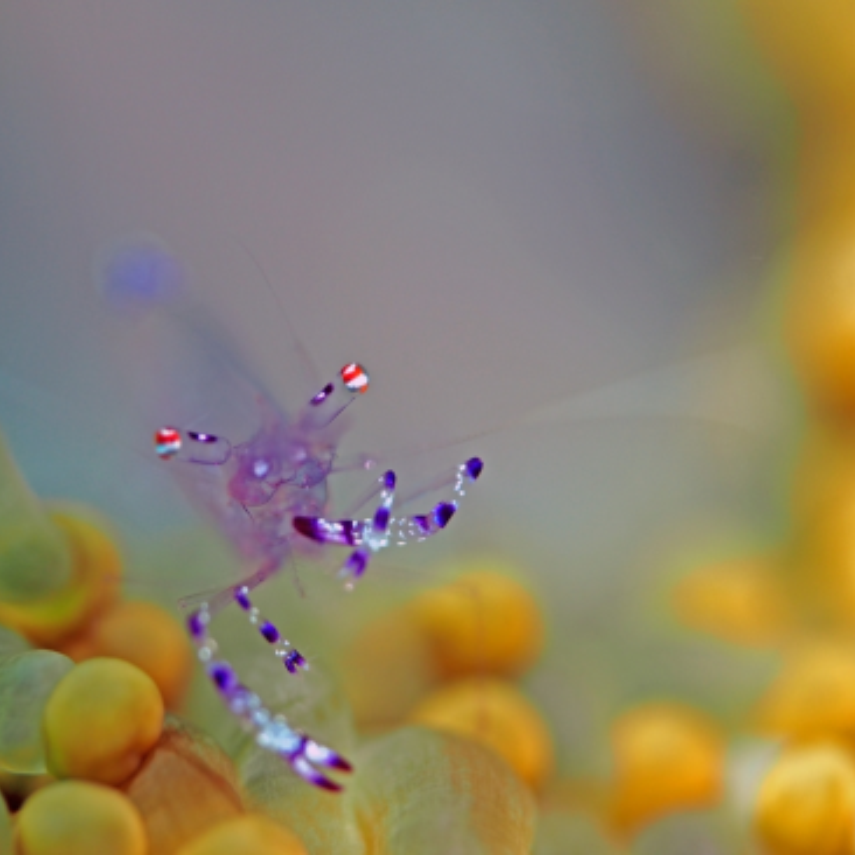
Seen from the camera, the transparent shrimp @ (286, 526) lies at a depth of 0.043 meters.
